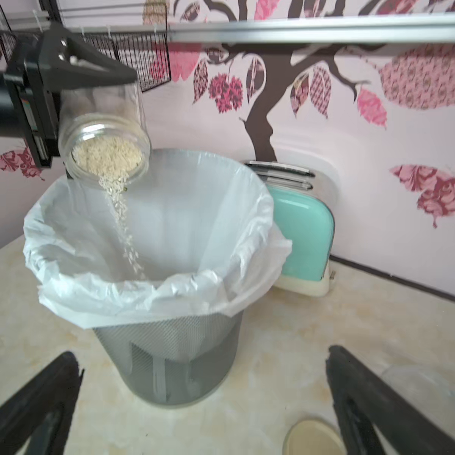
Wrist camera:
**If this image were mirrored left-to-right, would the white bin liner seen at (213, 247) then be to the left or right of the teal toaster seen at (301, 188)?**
right

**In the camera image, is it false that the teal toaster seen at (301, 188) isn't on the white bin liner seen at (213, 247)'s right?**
yes

